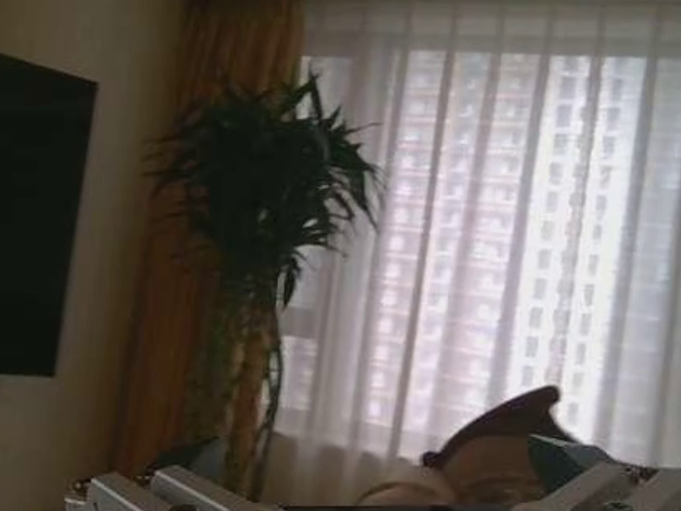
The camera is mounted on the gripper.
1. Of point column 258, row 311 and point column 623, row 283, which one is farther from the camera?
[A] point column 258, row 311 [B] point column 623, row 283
B
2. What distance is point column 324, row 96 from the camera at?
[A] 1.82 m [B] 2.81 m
B
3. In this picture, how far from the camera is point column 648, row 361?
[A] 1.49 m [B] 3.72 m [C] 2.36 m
C
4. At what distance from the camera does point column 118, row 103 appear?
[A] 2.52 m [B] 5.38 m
A
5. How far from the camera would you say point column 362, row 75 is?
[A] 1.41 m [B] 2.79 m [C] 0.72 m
B
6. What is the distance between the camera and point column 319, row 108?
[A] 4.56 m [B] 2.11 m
B
